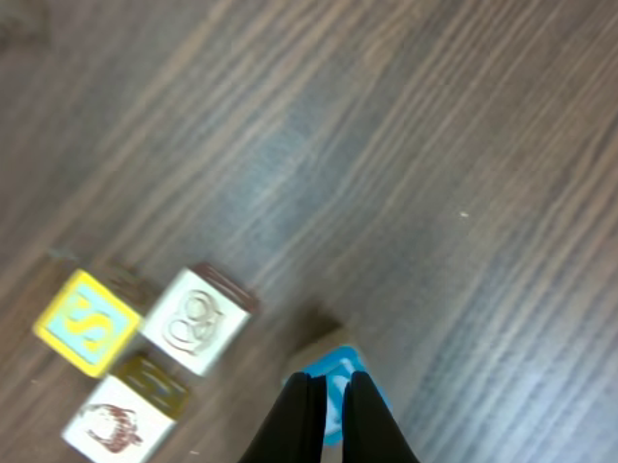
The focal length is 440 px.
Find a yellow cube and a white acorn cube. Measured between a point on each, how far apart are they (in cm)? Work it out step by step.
Yellow cube: pixel (89, 323), depth: about 16.0 cm
White acorn cube: pixel (197, 319), depth: about 16.1 cm
Difference in the image plane: about 4.0 cm
Depth difference = 16.1 - 16.0 = 0.1 cm
Distance = sqrt(difference in the image plane^2 + depth difference^2) = sqrt(4.0^2 + 0.1^2) = 4.0 cm
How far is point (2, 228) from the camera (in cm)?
18.9
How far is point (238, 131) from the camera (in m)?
0.189
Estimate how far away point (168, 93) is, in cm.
18.9
